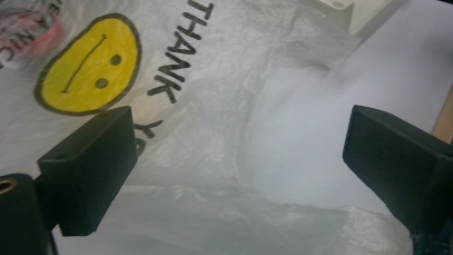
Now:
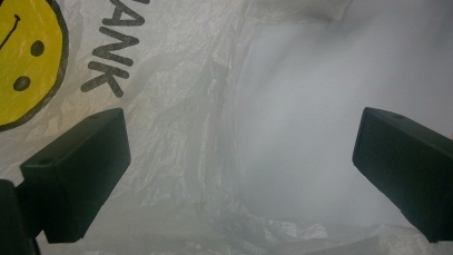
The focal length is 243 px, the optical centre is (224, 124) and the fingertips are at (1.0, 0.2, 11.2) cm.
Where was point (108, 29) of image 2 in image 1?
[170, 54]
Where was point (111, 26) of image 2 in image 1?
[173, 52]
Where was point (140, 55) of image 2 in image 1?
[190, 75]
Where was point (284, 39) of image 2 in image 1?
[292, 79]
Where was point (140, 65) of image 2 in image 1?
[190, 82]
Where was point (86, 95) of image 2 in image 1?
[150, 98]
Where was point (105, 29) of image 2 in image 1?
[168, 54]
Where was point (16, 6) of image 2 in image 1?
[104, 28]
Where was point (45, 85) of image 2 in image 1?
[119, 87]
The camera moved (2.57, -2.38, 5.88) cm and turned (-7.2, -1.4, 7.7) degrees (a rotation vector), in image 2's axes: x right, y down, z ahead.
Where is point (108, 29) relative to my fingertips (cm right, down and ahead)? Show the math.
In image 1: (170, 54)
Lens distortion: small
Corrected for the turn = (170, 54) rotated by (7.2, 1.4, -7.7) degrees = (163, 28)
Disparity in x = 163 - 108 = 55 px
Pixels from centre = 163 - 224 = -61 px
Depth = (focal length * move right - pixels from centre * move ahead) / disparity = (243 * 2.57 - (-61) * 5.88) / 55 = (624.51 - (-358.68)) / 55 = 983.19 / 55 = 17.9 cm
Right of the camera ~ -8.7 cm
Down from the camera ~ -7.1 cm
From the fingertips = (right, down, depth) - fingertips = (-8.7, -7.1, 17.9) - (1.0, 0.2, 11.2) = (-9.7, -7.3, 6.7) cm
If I closed now, would that point be between the fingertips? no
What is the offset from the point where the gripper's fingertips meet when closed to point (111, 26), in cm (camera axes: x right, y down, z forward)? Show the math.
In image 1: (173, 52)
Lens distortion: small
Corrected for the turn = (173, 52) rotated by (7.2, 1.4, -7.7) degrees = (165, 25)
Disparity in x = 165 - 111 = 54 px
Pixels from centre = 165 - 224 = -59 px
Depth = (focal length * move right - pixels from centre * move ahead) / disparity = (243 * 2.57 - (-59) * 5.88) / 54 = (624.51 - (-346.92)) / 54 = 971.43 / 54 = 18.0 cm
Right of the camera ~ -8.5 cm
Down from the camera ~ -7.4 cm
From the fingertips = (right, down, depth) - fingertips = (-8.5, -7.4, 18.0) - (1.0, 0.2, 11.2) = (-9.5, -7.6, 6.8) cm
If I closed now, would that point be between the fingertips? no
